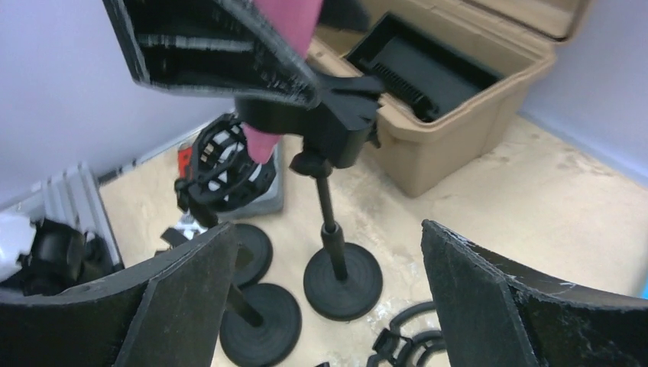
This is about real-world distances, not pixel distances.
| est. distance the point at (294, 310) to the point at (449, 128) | 30.2 cm |
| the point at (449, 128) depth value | 39.1 cm |
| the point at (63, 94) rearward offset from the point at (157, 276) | 48.1 cm |
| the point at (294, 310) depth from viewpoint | 43.6 cm |
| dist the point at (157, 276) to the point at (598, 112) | 65.1 cm |
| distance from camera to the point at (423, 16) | 57.3 cm |
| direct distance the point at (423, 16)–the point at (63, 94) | 63.7 cm |
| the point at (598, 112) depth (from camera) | 51.5 cm |
